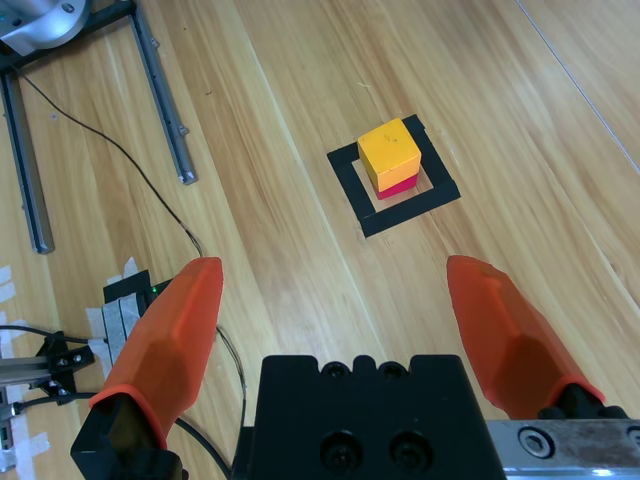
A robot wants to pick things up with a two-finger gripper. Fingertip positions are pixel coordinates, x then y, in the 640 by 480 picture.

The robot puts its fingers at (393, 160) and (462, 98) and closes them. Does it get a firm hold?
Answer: No

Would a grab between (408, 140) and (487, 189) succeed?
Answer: No

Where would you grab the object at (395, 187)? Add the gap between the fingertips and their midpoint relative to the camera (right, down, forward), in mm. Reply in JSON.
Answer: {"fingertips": [[370, 125], [416, 197]], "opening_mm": 82, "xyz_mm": [65, -79, 352]}

